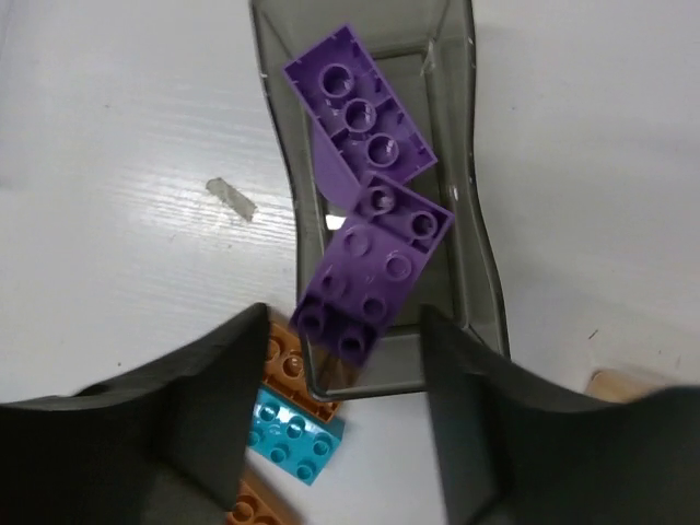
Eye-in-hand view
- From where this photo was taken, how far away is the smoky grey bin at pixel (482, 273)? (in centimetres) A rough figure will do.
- 22cm
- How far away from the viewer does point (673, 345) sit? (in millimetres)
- 222mm
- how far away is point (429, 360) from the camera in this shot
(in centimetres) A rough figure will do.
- 13cm
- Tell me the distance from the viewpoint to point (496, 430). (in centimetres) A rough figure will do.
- 6cm
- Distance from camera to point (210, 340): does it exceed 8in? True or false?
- false
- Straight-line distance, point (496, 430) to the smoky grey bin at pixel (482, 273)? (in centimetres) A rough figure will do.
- 17cm
